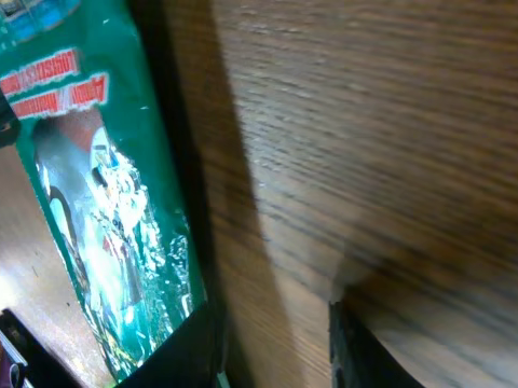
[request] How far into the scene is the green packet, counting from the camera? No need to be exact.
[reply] approximately 10 centimeters
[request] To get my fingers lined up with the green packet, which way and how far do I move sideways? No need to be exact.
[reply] 6 centimeters to the left
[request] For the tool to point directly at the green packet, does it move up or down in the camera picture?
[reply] up
